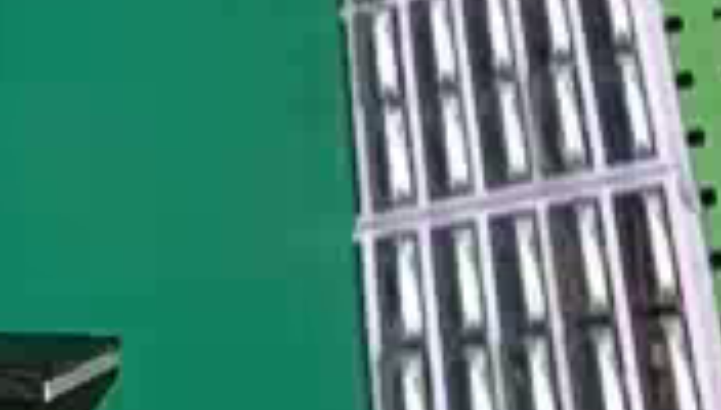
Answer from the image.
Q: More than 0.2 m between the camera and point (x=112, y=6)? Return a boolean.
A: true
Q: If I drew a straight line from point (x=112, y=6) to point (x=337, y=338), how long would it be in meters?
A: around 0.254 m
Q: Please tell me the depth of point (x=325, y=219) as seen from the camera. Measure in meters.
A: around 0.597 m
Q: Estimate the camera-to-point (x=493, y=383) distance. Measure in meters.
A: around 0.564 m
